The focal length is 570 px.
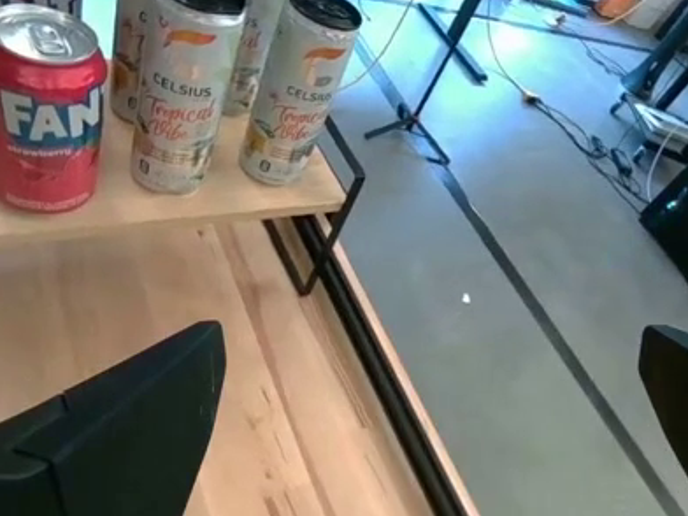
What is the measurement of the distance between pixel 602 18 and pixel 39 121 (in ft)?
18.664

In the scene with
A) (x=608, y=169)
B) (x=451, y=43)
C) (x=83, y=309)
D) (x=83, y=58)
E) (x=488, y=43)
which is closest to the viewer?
(x=83, y=58)

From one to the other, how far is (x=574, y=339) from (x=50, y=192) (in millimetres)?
1986

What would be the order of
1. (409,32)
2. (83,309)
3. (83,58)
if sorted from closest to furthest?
(83,58), (83,309), (409,32)

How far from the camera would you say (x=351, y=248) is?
1.951 m

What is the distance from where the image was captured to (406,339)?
177.3 cm

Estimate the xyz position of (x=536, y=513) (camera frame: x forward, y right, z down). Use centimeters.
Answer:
(152.7, 53.0, 70.2)

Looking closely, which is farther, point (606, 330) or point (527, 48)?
point (527, 48)

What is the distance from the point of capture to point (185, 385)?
9.1 centimetres

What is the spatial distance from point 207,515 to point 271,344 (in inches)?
6.55

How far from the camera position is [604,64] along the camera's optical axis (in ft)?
13.563

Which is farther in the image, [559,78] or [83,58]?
[559,78]

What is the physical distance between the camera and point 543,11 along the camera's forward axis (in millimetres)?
4437

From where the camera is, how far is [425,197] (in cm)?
228.6

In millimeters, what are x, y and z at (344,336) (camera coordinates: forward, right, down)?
(606, 3, 82)

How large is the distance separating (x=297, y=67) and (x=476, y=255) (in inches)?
72.12

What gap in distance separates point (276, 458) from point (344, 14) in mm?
362

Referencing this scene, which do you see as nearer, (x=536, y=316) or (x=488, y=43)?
(x=536, y=316)

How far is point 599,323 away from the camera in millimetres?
2138

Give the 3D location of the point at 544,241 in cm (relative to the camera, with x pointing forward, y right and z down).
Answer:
(237.3, 86.4, -7.1)

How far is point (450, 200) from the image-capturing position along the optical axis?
2326 mm

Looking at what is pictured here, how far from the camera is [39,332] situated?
500 mm

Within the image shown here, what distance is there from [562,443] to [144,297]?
1.538 metres
